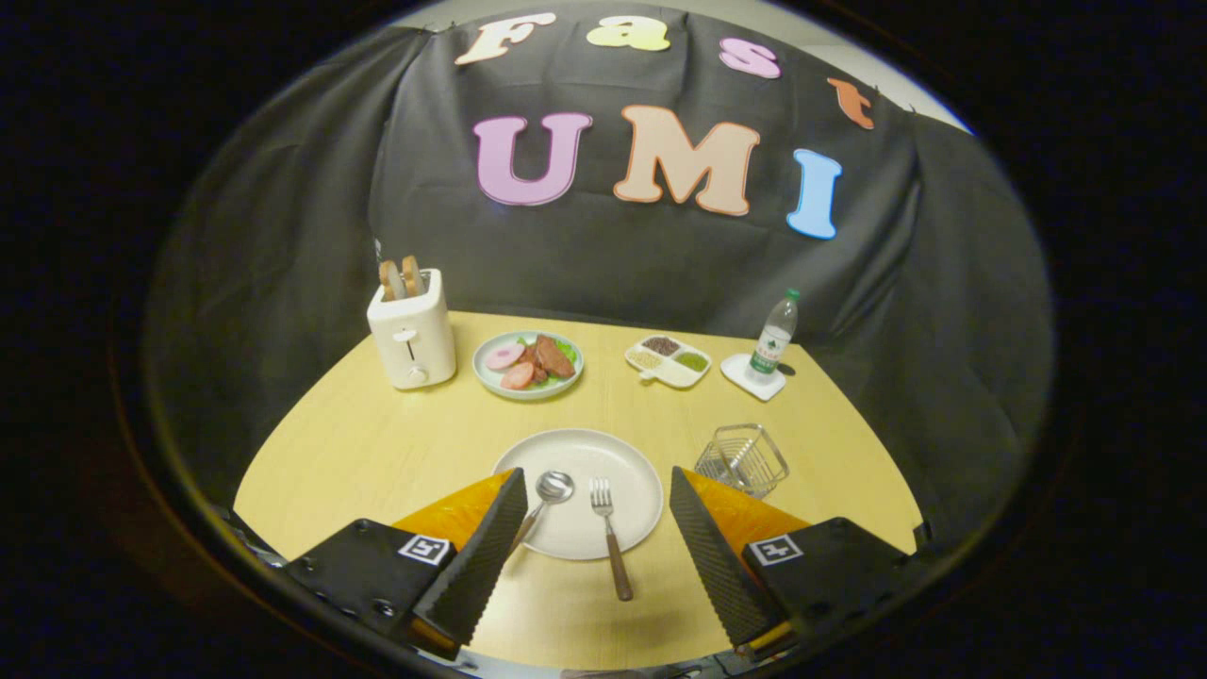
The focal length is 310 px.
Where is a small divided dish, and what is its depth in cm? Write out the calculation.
Pixel: (668, 362)
Edges: (629, 349), (704, 374)
Size in the image = √((704 - 629)² + (374 - 349)²) = 79 px
Physical size ≈ 17.1 cm
Distance = focal length × physical size / size in the image = 310 × 17.1 / 79 = 67.1 cm
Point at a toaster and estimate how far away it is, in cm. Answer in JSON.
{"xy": [412, 336], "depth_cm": 40.6}
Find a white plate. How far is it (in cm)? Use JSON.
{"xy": [618, 466], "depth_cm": 37.4}
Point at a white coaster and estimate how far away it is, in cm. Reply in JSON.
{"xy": [752, 378], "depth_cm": 60.4}
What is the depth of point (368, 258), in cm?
67.3
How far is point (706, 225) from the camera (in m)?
0.68
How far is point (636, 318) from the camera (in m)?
0.84
